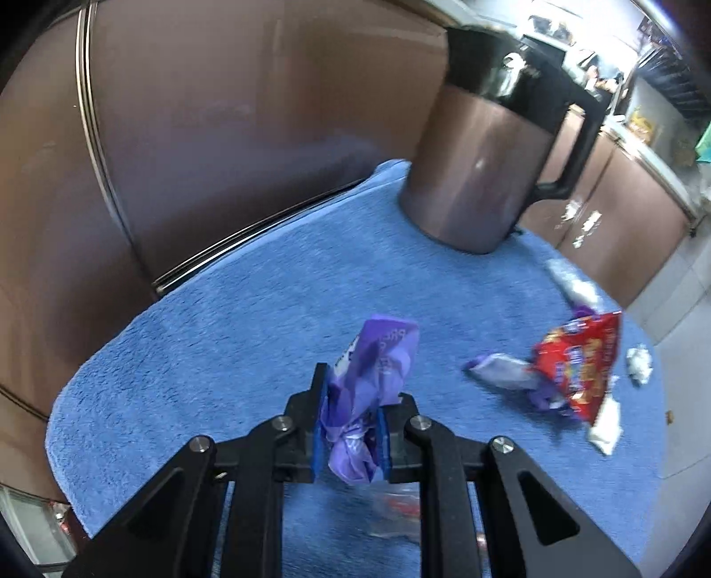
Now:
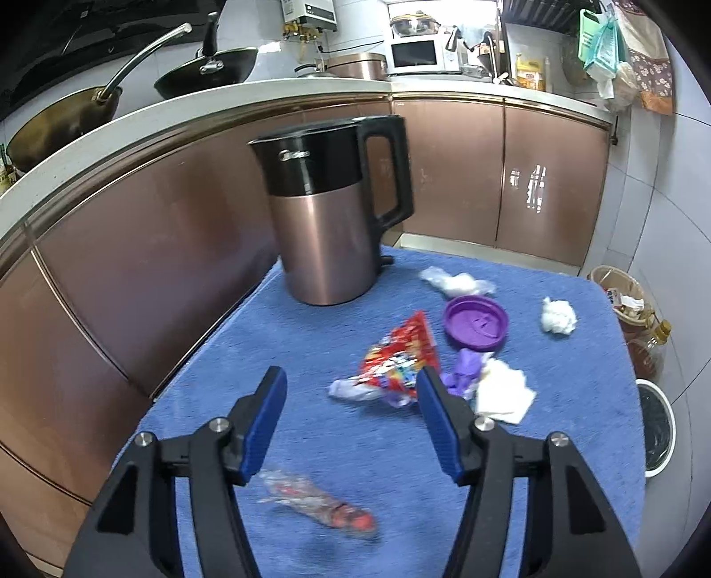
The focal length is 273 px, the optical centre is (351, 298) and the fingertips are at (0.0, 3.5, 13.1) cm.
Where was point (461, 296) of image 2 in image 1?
[584, 305]
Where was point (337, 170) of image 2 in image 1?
[544, 106]
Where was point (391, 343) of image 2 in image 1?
[576, 332]
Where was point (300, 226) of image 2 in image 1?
[469, 136]
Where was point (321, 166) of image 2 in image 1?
[533, 94]
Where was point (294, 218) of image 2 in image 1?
[469, 124]
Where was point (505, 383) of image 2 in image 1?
[609, 412]
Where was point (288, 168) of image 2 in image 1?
[495, 73]
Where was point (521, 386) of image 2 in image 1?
[616, 420]
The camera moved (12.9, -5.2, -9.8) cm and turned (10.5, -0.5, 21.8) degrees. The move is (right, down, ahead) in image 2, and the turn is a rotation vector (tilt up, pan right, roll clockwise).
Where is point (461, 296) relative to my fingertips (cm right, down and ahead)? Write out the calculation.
In image 1: (584, 305)
Lens distortion: too large to triangulate
Depth ≈ 34.2 cm
Right of the camera ≈ 14.6 cm
Down from the camera ≈ -0.4 cm
From the fingertips = (right, down, depth) - fingertips = (14.6, -0.4, 34.2) - (0.0, 3.5, 13.1) = (14.6, -3.9, 21.1) cm
Between the fingers? no
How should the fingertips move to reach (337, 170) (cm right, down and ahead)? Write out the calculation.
In image 1: (544, 106)
Lens distortion: too large to triangulate
Depth ≈ 29.6 cm
Right of the camera ≈ -1.6 cm
Down from the camera ≈ -15.2 cm
From the fingertips = (right, down, depth) - fingertips = (-1.6, -15.2, 29.6) - (0.0, 3.5, 13.1) = (-1.6, -18.7, 16.5) cm
Between the fingers? no
